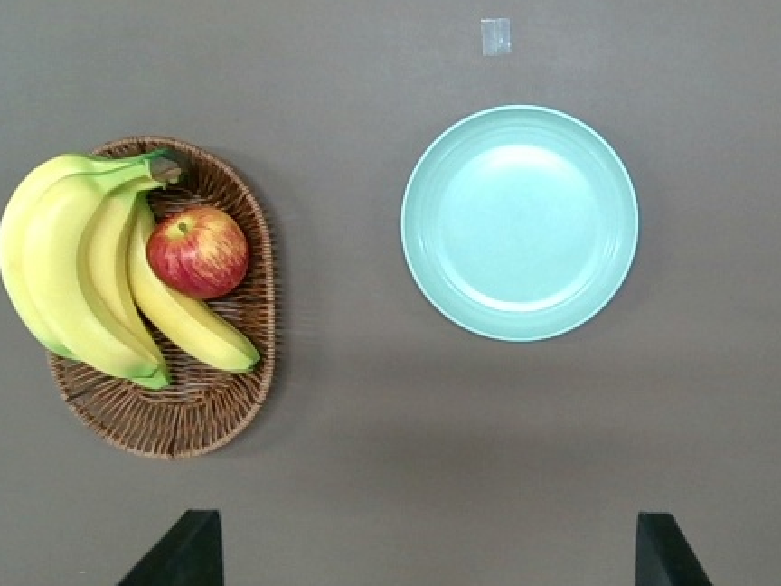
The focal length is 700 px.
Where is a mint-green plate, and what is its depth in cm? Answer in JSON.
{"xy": [519, 208], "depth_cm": 60.4}
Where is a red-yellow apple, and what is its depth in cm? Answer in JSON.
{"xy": [199, 250], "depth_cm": 55.8}
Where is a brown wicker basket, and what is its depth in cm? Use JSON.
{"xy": [194, 416], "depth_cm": 63.3}
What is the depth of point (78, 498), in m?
0.659
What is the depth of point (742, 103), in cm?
59.1
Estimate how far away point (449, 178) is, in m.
0.601
